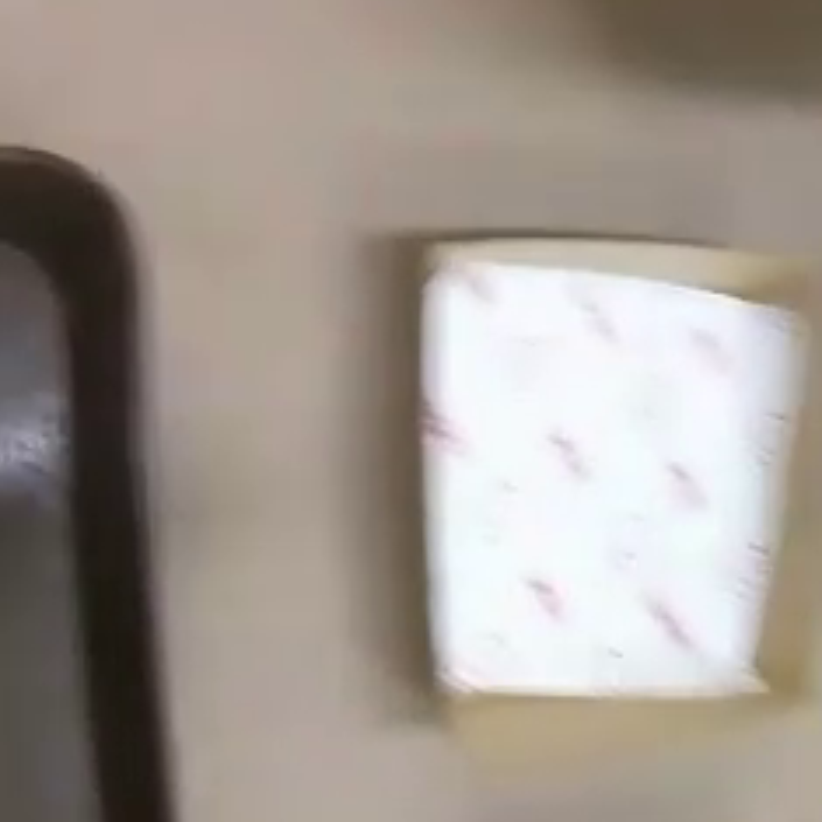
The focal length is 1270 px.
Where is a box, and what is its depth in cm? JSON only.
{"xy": [613, 383], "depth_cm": 39.6}
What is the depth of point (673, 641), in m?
0.419
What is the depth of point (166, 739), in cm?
33.7
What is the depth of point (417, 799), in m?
0.379
